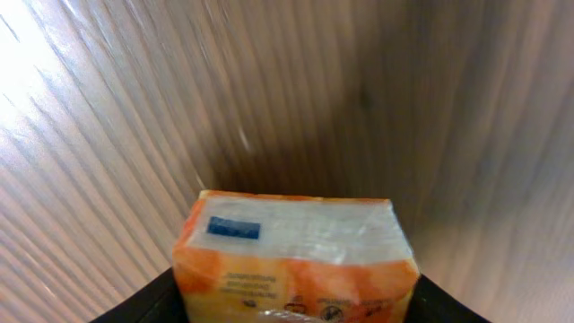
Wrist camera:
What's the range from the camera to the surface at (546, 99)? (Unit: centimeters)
9.5 centimetres
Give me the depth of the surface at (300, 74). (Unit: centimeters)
7.2 centimetres
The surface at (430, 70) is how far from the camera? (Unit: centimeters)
8.0 centimetres
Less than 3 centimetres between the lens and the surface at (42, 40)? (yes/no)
no
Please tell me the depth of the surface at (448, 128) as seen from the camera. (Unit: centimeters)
9.2 centimetres
